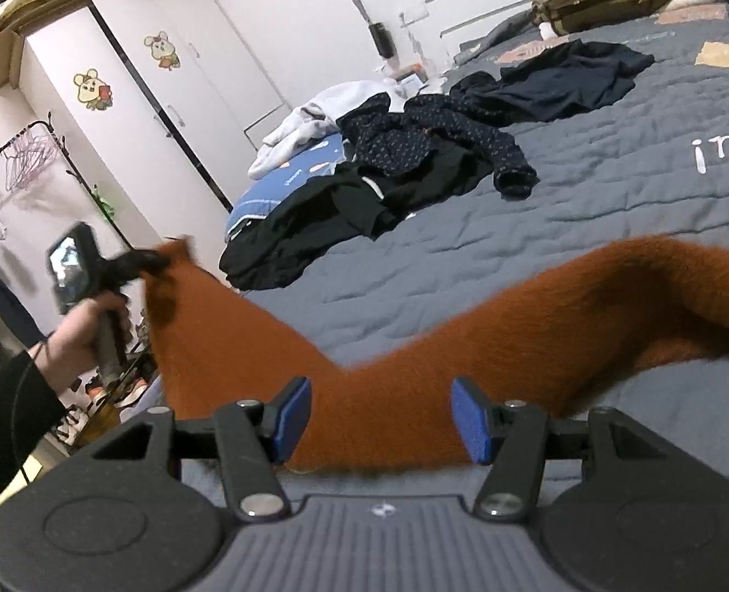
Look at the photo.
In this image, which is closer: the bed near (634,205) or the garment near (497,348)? the garment
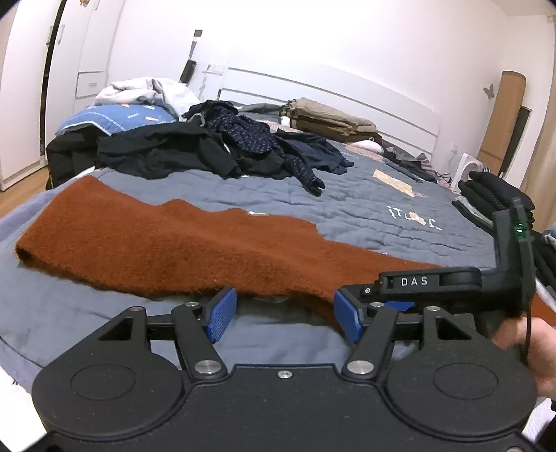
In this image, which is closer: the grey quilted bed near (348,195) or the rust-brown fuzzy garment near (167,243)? the rust-brown fuzzy garment
